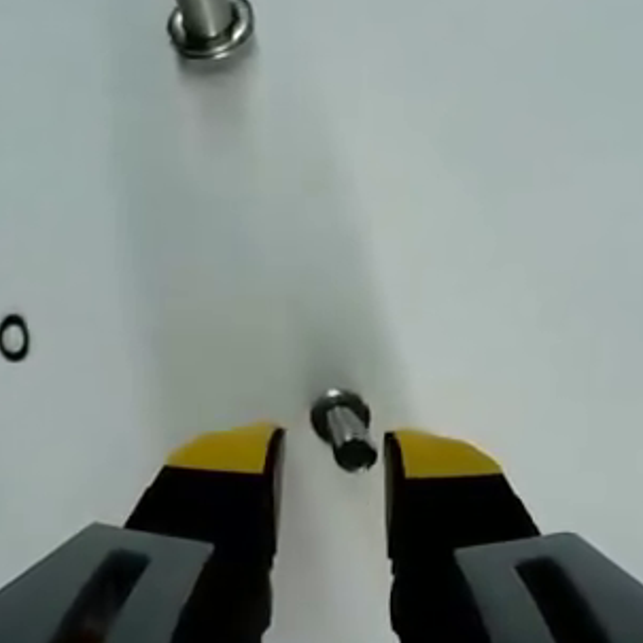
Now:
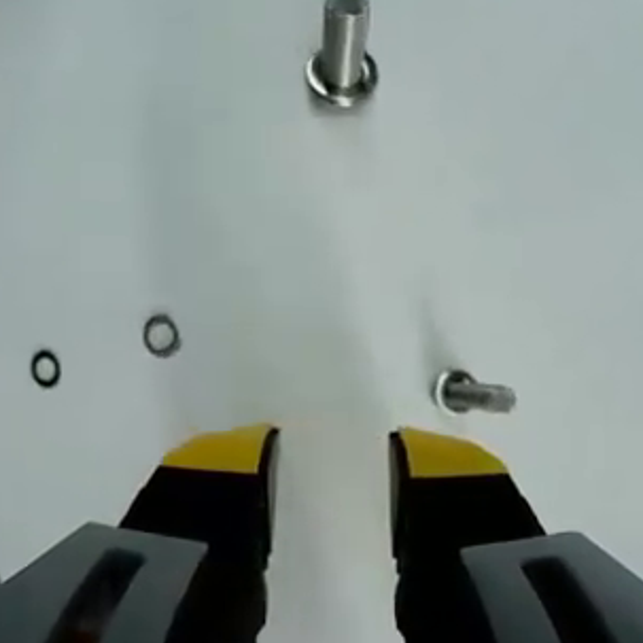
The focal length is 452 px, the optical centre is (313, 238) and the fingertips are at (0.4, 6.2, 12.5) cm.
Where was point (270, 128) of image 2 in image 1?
[157, 97]
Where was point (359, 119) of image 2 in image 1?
[240, 78]
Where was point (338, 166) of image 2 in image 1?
[216, 133]
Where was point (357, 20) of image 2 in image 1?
out of view
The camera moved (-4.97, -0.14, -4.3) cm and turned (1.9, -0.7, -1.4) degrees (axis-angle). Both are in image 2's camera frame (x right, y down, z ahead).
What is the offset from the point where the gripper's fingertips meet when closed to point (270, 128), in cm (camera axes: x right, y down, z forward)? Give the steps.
Same point in image 1: (157, 97)
Lens distortion: too large to triangulate
Estimated depth ≈ 22.2 cm
Right of the camera = (x − centre x) × depth ÷ focal length = (270 − 313) × 22.2 ÷ 452 = -2.1 cm
Down from the camera = (y − centre y) × depth ÷ focal length = (128 − 238) × 22.2 ÷ 452 = -5.4 cm
Offset = (right, down, depth) − fingertips = (-2.1, -5.4, 22.2) − (0.4, 6.2, 12.5) = (-2.5, -11.6, 9.7) cm
Is that point where the fingertips would close? no
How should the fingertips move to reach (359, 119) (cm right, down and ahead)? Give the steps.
Same point in image 1: (240, 78)
Lens distortion: small
Corrected for the turn = (240, 78) rotated by (-1.9, 0.7, 1.4) degrees = (250, 93)
Shift in x = 250 − 359 = -109 px
Pixels from centre = 250 − 313 = -63 px
Depth = (focal length × move right − pixels from centre × move ahead) ÷ shift = (452 × (-4.97) − (-63) × (-4.3)) ÷ (-109) = (-2246.44 − 270.9) ÷ (-109) = -2517.34 ÷ (-109) = 23.1 cm
Right of the camera = (x − centre x) × depth ÷ focal length = (359 − 313) × 23.1 ÷ 452 = 2.4 cm
Down from the camera = (y − centre y) × depth ÷ focal length = (119 − 238) × 23.1 ÷ 452 = -6.1 cm
Offset = (right, down, depth) − fingertips = (2.4, -6.1, 23.1) − (0.4, 6.2, 12.5) = (2.0, -12.3, 10.6) cm
Is that point where the fingertips would close? no
